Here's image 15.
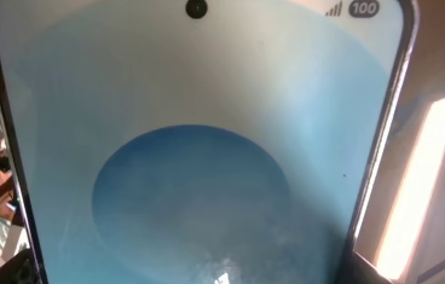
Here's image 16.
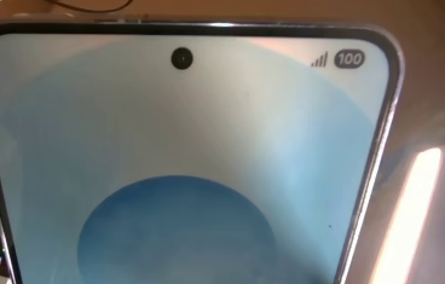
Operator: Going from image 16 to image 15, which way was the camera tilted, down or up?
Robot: Down
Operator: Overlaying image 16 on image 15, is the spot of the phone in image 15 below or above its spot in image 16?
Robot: Above
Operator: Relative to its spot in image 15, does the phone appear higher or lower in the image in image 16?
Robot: Lower
